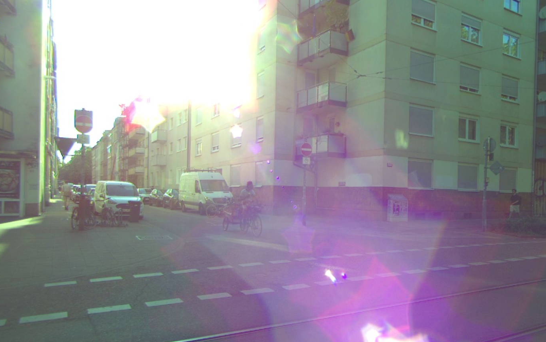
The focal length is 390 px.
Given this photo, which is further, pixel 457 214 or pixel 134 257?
pixel 457 214

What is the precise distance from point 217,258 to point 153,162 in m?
42.2

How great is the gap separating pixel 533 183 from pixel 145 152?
4795 centimetres

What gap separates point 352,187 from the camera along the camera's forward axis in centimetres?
2120

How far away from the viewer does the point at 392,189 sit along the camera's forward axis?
64.7 ft

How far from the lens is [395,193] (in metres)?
19.6

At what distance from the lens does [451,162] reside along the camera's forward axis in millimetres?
21936

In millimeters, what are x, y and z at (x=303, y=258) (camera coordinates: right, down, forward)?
(674, 1857, 8584)

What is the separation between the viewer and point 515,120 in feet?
82.3

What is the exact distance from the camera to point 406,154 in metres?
20.4

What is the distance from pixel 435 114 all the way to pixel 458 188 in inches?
170

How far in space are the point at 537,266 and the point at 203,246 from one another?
7.83m

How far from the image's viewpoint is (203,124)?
34.7 m

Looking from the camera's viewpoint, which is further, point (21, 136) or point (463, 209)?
point (463, 209)

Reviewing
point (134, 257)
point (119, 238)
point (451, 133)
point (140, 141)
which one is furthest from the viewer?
point (140, 141)

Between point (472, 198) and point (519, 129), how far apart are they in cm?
642

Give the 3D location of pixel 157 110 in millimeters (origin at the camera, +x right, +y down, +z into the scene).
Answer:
(-13408, -6737, 46454)

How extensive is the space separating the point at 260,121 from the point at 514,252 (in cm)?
1742

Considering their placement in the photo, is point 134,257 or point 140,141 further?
point 140,141

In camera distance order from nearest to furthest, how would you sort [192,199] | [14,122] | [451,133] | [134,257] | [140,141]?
1. [134,257]
2. [14,122]
3. [451,133]
4. [192,199]
5. [140,141]

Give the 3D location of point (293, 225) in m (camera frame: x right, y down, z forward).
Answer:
(0.85, 2.19, 16.30)

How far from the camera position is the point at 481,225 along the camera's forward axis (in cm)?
1589

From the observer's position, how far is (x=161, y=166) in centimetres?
4792
